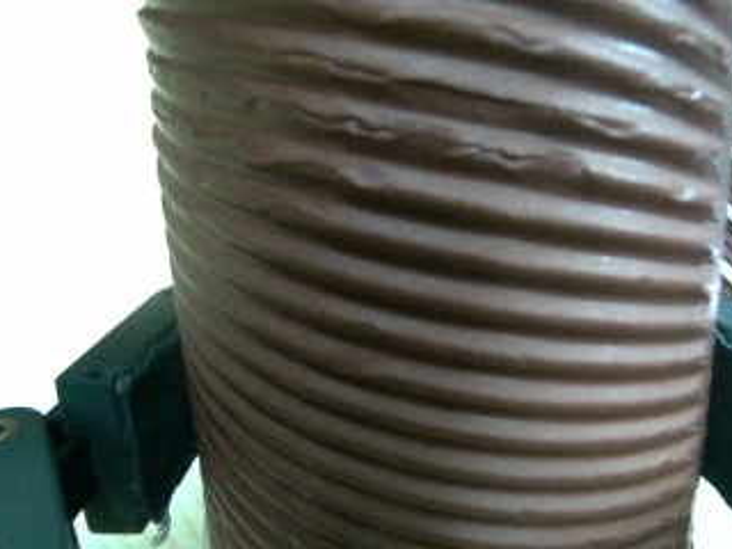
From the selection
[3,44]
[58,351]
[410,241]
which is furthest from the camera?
[3,44]

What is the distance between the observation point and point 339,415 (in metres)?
0.054

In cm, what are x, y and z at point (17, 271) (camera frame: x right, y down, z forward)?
(-10.6, -0.1, 15.5)

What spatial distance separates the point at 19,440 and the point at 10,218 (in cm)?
13.6

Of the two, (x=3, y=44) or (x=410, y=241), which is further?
(x=3, y=44)

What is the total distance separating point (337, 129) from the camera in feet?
0.154

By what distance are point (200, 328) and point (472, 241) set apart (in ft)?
0.118

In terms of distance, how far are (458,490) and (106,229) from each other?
0.176m

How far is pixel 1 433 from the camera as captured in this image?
2.49 inches

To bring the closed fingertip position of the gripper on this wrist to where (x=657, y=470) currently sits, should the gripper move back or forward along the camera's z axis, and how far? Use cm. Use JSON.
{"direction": "back", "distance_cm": 5.4}

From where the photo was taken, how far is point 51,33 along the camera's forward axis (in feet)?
0.849

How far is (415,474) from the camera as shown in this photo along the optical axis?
0.053 m

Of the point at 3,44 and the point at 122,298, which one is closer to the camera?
the point at 122,298

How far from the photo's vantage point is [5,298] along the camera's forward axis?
14.7cm

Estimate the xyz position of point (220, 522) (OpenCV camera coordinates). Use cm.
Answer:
(-2.0, 3.5, 7.1)

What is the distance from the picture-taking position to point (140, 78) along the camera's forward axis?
27.7 centimetres

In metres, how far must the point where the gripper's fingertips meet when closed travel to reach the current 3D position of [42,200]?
0.148

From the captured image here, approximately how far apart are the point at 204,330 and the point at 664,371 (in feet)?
0.178

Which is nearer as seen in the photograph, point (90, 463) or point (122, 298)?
point (90, 463)

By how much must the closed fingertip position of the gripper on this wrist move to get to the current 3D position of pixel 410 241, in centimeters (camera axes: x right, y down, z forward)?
(-1.0, -1.0, -6.4)

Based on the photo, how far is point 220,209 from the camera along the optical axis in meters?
0.055

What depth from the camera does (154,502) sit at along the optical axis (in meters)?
0.071

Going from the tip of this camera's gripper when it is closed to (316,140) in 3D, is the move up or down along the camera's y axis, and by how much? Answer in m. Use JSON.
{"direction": "up", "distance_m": 0.019}

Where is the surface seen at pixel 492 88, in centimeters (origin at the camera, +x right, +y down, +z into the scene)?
(1.1, -1.7, 4.4)

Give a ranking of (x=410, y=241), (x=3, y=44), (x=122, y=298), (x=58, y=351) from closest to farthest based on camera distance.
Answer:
(x=410, y=241) → (x=58, y=351) → (x=122, y=298) → (x=3, y=44)

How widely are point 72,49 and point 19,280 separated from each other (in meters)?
0.164

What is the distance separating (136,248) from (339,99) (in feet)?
0.543
